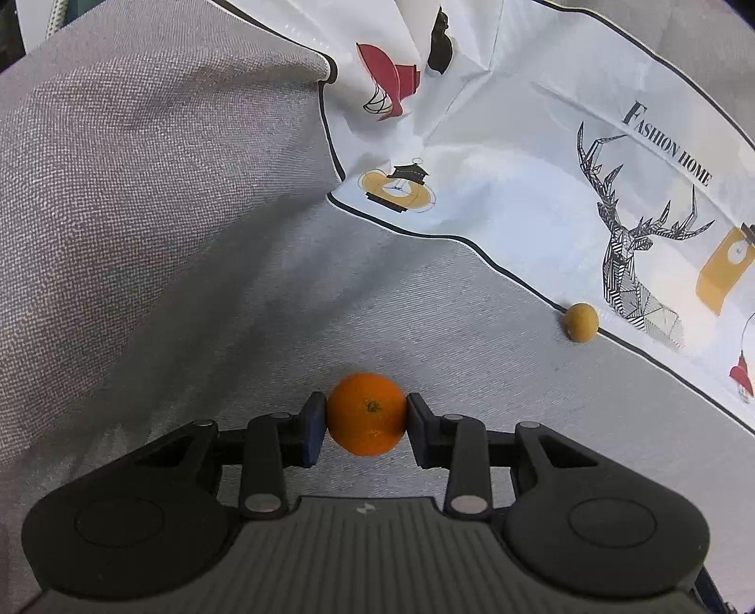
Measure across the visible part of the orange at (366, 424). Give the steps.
Physical span ≈ 3.5 cm
Endpoints: (366, 372), (366, 456)
Apparent span = 456 - 372 = 84 px
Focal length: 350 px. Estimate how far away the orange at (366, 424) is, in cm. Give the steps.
Distance = focal length * physical span / apparent span = 350 * 3.5 / 84 = 14.6 cm
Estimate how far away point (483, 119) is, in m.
0.285
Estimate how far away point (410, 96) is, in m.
0.224
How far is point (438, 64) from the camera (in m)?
0.243
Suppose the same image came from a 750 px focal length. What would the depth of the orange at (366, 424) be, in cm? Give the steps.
Distance = focal length * physical span / apparent span = 750 * 3.5 / 84 = 31.2 cm
